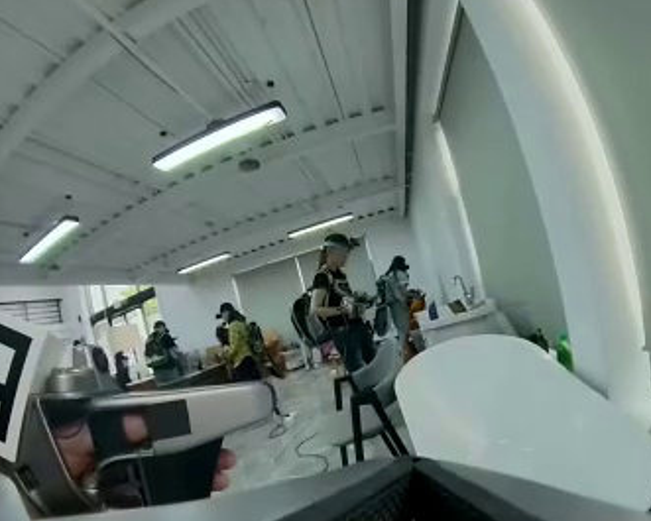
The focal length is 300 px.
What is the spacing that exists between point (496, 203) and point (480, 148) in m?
0.39

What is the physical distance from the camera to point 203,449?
0.534 feet

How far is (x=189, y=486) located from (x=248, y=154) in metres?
3.47

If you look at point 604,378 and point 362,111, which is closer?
point 604,378

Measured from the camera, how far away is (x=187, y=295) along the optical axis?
15.715 ft

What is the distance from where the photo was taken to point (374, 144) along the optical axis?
11.687 feet

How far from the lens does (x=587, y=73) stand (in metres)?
0.67

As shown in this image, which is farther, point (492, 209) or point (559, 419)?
point (492, 209)

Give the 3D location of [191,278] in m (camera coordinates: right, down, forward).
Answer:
(-2.151, 0.233, 4.860)

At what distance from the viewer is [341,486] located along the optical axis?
0.245ft

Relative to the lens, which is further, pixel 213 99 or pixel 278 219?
pixel 278 219

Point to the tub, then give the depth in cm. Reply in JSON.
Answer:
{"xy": [516, 407], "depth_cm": 107.4}

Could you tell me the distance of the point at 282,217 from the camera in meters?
4.80

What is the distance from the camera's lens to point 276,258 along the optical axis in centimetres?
486.9

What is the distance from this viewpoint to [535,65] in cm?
78.8

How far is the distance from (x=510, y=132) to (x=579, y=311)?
1.04 meters

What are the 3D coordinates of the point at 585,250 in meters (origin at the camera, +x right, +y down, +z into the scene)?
(0.771, -0.065, 0.691)

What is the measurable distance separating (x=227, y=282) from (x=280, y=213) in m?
1.34
